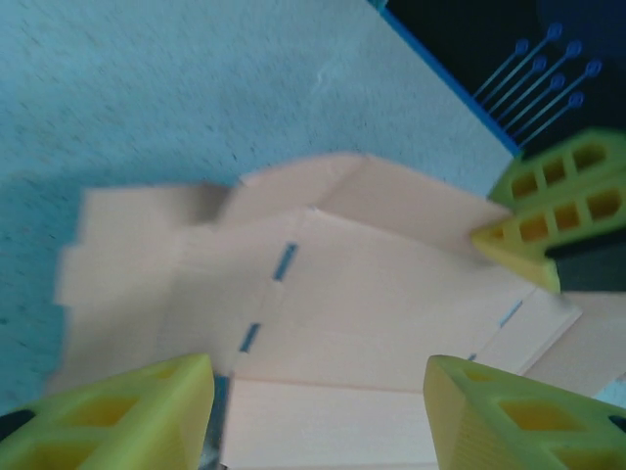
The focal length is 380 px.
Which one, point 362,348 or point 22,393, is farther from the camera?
point 362,348

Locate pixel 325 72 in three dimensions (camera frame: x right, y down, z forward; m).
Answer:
(0.014, -0.184, 0.433)

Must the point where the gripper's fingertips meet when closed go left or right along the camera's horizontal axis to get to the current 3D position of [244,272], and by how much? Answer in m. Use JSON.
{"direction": "left", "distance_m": 0.030}

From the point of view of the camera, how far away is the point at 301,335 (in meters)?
0.193

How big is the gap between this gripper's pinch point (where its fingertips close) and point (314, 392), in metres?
0.134

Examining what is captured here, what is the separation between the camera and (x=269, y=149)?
321 millimetres

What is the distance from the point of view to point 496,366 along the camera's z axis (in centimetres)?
25.7

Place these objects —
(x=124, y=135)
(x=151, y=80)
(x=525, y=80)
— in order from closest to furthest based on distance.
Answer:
(x=124, y=135) → (x=151, y=80) → (x=525, y=80)

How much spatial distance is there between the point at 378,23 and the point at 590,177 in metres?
0.558

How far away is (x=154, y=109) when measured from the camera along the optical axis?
286 mm

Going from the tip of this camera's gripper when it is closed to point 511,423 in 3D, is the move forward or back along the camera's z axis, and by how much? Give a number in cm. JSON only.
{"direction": "back", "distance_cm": 3.2}

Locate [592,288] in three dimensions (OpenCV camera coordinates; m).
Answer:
(0.107, 0.021, 0.145)

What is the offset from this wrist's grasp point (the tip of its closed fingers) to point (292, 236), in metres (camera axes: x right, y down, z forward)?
(-0.009, -0.033, 0.061)

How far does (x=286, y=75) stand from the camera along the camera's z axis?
393 mm

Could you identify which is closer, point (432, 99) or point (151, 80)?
point (151, 80)

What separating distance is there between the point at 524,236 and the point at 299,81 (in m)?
0.313

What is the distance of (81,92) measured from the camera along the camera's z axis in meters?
0.264

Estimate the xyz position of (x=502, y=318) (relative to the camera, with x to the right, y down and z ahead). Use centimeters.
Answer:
(11.4, 5.1, 22.7)

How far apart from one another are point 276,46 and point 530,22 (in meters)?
0.387

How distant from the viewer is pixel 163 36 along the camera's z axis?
1.106ft

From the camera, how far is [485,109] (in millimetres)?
620

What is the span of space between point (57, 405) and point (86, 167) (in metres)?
0.207

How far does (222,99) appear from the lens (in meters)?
0.327

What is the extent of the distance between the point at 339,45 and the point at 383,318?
405 millimetres

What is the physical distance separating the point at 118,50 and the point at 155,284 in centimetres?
25.2

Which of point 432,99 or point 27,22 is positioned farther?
point 432,99

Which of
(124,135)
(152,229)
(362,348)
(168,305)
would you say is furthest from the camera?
(124,135)
